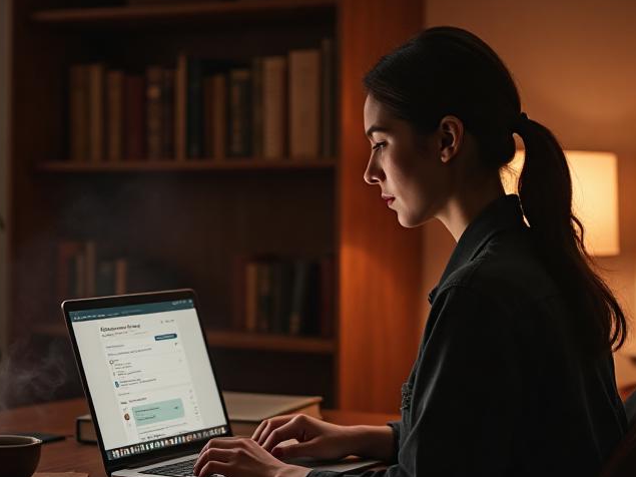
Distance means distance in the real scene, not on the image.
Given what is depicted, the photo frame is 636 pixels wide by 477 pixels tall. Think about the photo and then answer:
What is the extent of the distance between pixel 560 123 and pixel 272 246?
3.15ft

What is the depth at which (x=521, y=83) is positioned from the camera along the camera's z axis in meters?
3.14

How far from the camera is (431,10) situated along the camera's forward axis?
3.25 metres

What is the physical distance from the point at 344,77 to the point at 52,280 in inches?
48.6

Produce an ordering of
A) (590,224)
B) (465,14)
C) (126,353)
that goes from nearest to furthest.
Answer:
(126,353) → (590,224) → (465,14)

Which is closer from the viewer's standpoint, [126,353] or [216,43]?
[126,353]

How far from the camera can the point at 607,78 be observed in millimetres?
3040

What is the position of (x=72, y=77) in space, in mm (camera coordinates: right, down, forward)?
(-776, -508, 3461)

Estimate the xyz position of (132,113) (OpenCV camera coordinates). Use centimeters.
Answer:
(-57, -38, 335)

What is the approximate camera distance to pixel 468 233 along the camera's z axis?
155cm

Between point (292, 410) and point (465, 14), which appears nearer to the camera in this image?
point (292, 410)

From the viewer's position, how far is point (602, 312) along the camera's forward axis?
1438 mm

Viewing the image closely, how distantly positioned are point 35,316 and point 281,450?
1.95 meters

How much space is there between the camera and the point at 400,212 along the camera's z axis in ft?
5.37

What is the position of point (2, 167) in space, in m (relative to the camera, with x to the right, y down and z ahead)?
(-1.09, -0.24, 3.76)

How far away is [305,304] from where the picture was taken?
3120 millimetres

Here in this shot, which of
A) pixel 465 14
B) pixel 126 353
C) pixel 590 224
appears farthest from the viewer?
pixel 465 14

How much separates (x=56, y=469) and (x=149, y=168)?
1.63 m

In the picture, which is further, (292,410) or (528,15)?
(528,15)

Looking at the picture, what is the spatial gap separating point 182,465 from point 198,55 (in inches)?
81.7

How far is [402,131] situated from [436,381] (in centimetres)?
42

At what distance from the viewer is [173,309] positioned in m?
1.87

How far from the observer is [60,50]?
350 centimetres
